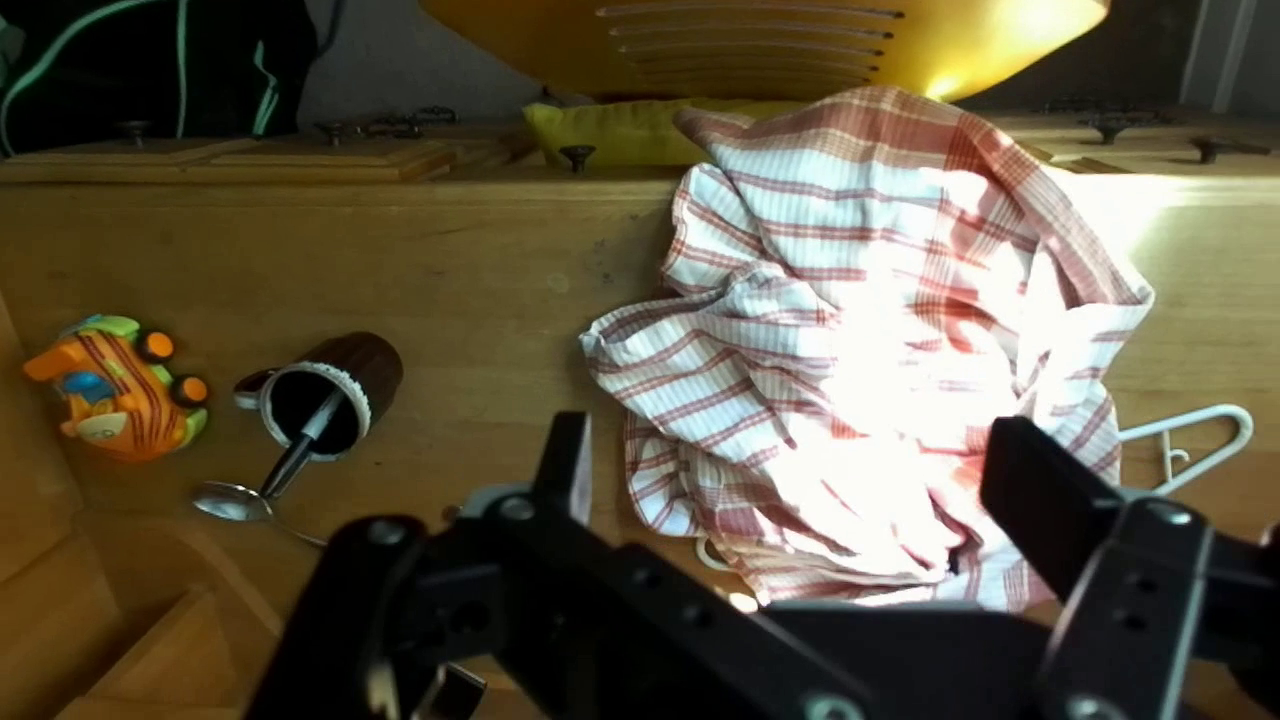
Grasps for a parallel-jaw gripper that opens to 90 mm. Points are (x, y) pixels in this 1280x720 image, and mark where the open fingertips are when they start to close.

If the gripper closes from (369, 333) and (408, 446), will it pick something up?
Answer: No

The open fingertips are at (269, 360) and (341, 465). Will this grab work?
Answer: Yes

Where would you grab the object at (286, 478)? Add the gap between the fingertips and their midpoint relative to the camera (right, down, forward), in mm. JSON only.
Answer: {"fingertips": [[265, 365], [360, 457]], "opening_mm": 90, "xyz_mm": [-232, 35, 516]}

